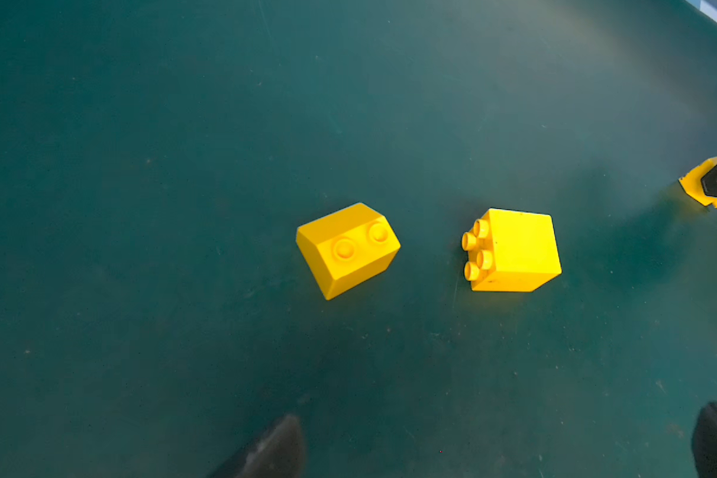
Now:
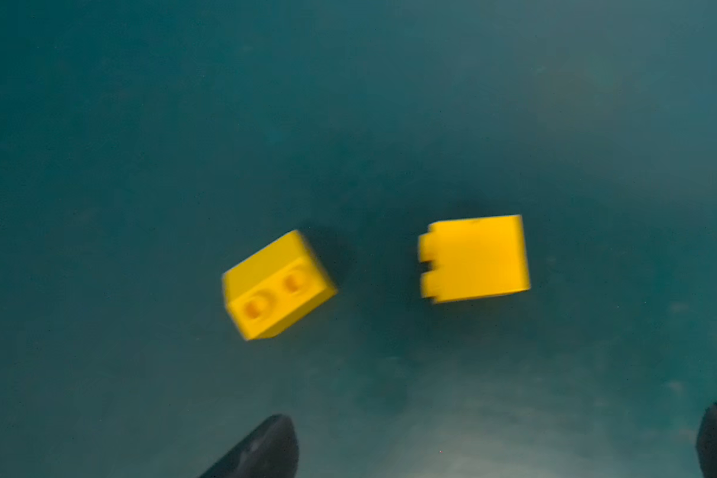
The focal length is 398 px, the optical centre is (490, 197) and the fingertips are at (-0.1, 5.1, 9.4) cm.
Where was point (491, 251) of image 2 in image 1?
[533, 238]
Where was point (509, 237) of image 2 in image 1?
[545, 230]
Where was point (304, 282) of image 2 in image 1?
[386, 236]
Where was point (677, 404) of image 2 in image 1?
[663, 400]
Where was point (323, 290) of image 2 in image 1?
[398, 248]
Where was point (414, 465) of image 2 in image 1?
[456, 440]
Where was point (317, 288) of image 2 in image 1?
[395, 244]
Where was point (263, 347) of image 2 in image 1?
[325, 304]
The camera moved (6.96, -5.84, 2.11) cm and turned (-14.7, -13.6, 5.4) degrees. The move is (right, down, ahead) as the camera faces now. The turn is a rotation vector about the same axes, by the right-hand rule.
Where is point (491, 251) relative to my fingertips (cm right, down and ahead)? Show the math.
Match in image 1: (533, 238)
Lens distortion: small
Corrected for the turn = (533, 238) rotated by (14.7, 13.6, -5.4) degrees = (633, 125)
Disparity in x = 633 - 491 = 142 px
Pixels from centre = 633 - 490 = 143 px
Depth = (focal length × move right - pixels from centre × move ahead) / disparity = (398 × 6.96 - 143 × 2.11) / 142 = (2770.08 - 301.73) / 142 = 2468.35 / 142 = 17.4 cm
Right of the camera ≈ 0.0 cm
Down from the camera ≈ 2.2 cm
From the fingertips = (right, down, depth) - fingertips = (0.0, 2.2, 17.4) - (-0.1, 5.1, 9.4) = (0.1, -2.9, 8.0) cm
Between the fingers? no
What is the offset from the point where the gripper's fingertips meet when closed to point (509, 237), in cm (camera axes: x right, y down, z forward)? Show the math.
Match in image 1: (545, 230)
Lens distortion: small
Corrected for the turn = (545, 230) rotated by (14.7, 13.6, -5.4) degrees = (647, 115)
Disparity in x = 647 - 509 = 138 px
Pixels from centre = 647 - 490 = 157 px
Depth = (focal length × move right - pixels from centre × move ahead) / disparity = (398 × 6.96 - 157 × 2.11) / 138 = (2770.08 - 331.27) / 138 = 2438.81 / 138 = 17.7 cm
Right of the camera = (x - centre x) × depth / focal length = (509 - 490) × 17.7 / 398 = 0.8 cm
Down from the camera = (y - centre y) × depth / focal length = (237 - 197) × 17.7 / 398 = 1.8 cm
From the fingertips = (right, down, depth) - fingertips = (0.8, 1.8, 17.7) - (-0.1, 5.1, 9.4) = (0.9, -3.3, 8.3) cm
Between the fingers? no
